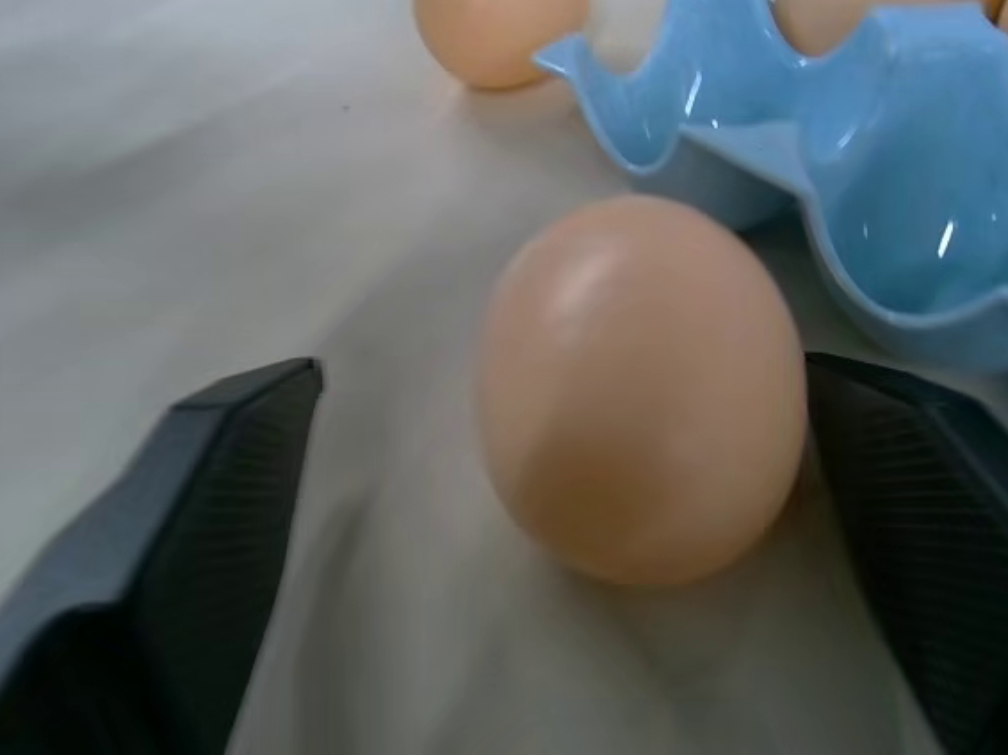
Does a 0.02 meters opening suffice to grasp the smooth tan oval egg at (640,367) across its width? no
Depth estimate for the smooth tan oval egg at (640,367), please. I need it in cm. It's roughly 7.5 centimeters from the lens.
